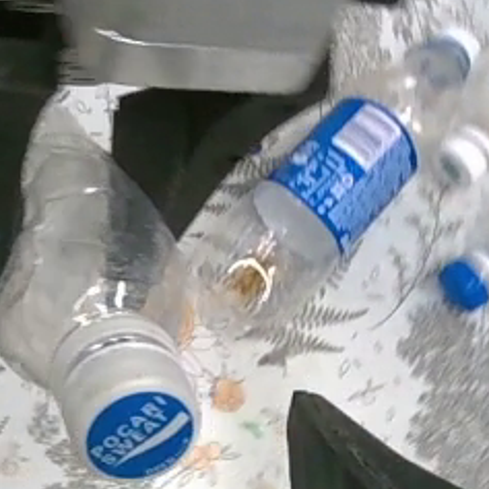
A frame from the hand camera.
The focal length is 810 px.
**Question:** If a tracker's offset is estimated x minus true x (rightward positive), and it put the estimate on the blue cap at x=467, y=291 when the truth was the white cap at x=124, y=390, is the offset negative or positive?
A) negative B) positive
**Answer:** B)

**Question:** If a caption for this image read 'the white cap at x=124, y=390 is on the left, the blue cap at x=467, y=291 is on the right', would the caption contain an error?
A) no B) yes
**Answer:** A)

